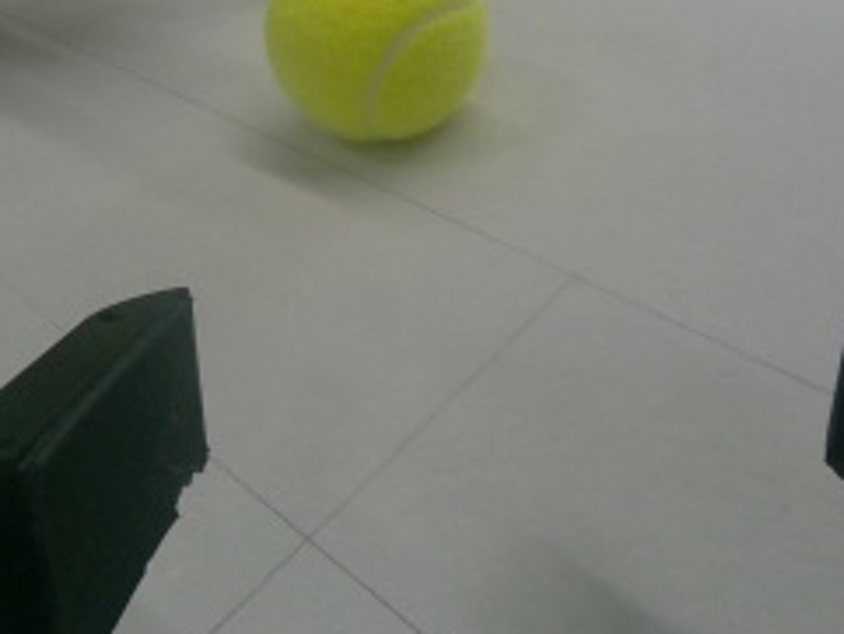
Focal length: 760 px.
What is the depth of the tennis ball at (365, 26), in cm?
21.6
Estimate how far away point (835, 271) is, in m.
0.190
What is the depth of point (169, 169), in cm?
24.5
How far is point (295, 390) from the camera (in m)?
0.174
